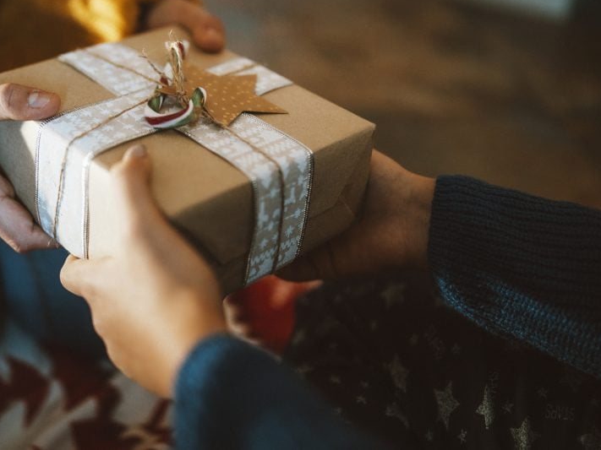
how far away is the star-shaped gift tag at (201, 94) from the camera in this shot
Use a full sentence.
The camera sees the star-shaped gift tag at (201, 94) at a depth of 584 mm.
how far away is the gift box at (191, 154) from the camera in this shot
Use a full sentence.
The camera sees the gift box at (191, 154) at a depth of 553 mm.
how far away is the spot at (184, 218) from the camera in this shot
Use a full sentence.
The camera sees the spot at (184, 218) at a depth of 518 mm.
how far away is the spot at (178, 138) from the camera in this shot
Use a full sentence.
The camera sees the spot at (178, 138) at a depth of 567 mm.
how far away is the spot at (273, 89) from the camera in this shot
Use a full sentence.
The camera sees the spot at (273, 89) at a depth of 628 mm.
how far away is the spot at (582, 282) from the camera in this shot
Use a full sentence.
The camera sees the spot at (582, 282) at a depth of 576 mm.
Give an estimate of the distance between the gift box at (191, 154) and the star-shaped gift tag at (201, 94). Use a full sentence.
Going straight from the gift box at (191, 154) to the star-shaped gift tag at (201, 94) covers 51 mm.
Measure the spot at (178, 138) to the spot at (184, 218), straight line. Use a full sentence.
The distance of the spot at (178, 138) from the spot at (184, 218) is about 67 mm.
